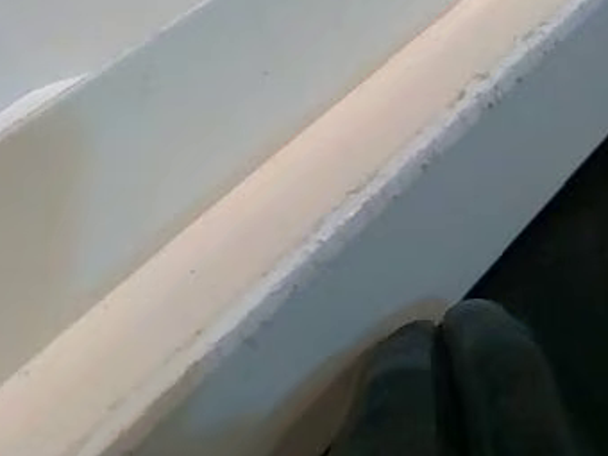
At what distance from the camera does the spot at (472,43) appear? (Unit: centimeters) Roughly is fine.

16 centimeters

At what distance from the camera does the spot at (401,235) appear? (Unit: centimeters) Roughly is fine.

8 centimeters

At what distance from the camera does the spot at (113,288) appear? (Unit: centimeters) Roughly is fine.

12 centimeters

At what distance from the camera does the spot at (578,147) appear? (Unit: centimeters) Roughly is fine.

12 centimeters

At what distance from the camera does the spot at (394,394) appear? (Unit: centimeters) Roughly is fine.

7 centimeters

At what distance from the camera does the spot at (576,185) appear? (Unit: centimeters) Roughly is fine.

13 centimeters

